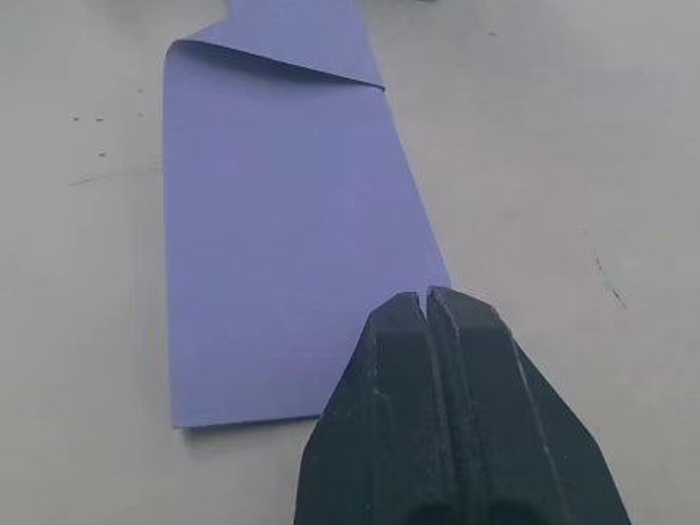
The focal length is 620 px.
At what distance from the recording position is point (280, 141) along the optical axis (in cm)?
11.8

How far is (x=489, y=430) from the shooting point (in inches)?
2.51

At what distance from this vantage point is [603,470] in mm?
64

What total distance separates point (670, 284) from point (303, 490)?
0.086m

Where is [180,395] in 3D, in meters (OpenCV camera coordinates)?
(-0.025, 0.019, 0.092)

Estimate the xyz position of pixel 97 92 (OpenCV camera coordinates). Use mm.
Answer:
(-51, -35, 127)

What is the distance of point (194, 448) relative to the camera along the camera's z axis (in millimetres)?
92

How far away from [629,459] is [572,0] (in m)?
0.134

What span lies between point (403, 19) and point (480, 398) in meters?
0.117

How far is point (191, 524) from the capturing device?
0.087 m

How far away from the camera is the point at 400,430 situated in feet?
0.211

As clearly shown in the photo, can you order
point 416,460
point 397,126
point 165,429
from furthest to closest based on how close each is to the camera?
point 397,126 > point 165,429 > point 416,460

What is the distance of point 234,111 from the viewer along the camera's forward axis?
120 millimetres

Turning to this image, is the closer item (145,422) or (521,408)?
(521,408)

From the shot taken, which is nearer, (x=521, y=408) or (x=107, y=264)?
(x=521, y=408)

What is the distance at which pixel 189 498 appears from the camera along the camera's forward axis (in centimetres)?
8.9

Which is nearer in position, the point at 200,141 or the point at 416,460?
the point at 416,460

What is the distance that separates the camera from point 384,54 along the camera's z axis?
0.489 feet

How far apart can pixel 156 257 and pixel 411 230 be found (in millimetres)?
46

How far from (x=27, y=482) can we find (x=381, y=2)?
132 millimetres

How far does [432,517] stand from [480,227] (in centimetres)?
7.4

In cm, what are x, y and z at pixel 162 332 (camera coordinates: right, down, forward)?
(-3.0, 1.1, 10.2)

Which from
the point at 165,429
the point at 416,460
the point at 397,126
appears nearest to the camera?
the point at 416,460
